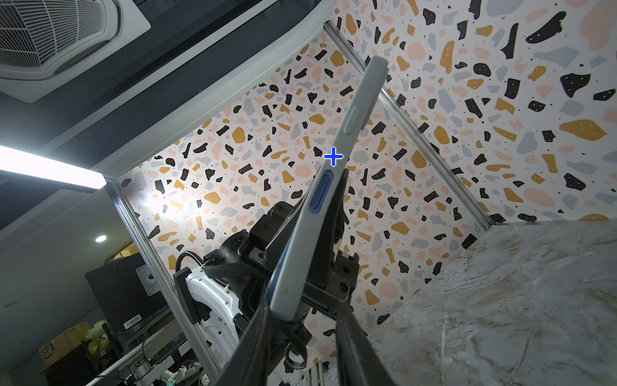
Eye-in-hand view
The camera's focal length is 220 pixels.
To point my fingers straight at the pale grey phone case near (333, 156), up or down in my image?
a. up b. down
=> a. up
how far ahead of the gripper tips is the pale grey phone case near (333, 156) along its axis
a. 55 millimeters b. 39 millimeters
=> b. 39 millimeters
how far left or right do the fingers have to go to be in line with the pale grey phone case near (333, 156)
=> right 13 millimeters
